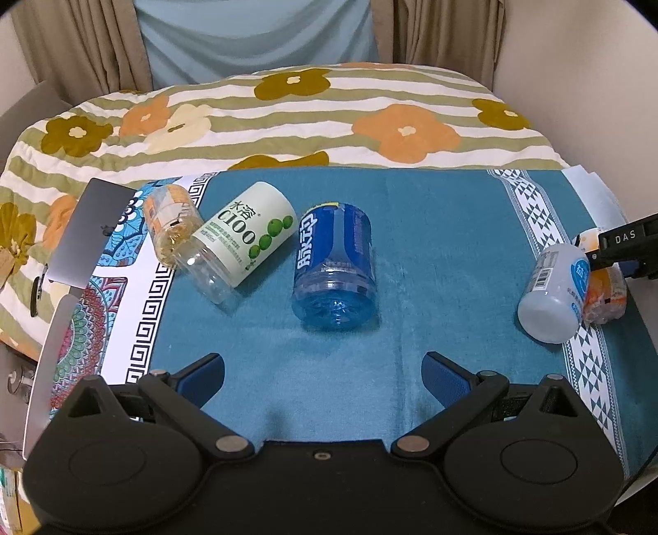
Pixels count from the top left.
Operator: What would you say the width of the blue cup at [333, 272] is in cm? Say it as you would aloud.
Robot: Six centimetres
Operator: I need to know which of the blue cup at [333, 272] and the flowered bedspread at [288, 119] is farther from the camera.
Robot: The flowered bedspread
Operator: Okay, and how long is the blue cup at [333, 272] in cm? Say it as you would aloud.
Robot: Ten centimetres
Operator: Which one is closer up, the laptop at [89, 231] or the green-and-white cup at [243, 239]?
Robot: The green-and-white cup
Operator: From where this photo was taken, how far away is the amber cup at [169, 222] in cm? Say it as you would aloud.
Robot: Twenty-six centimetres
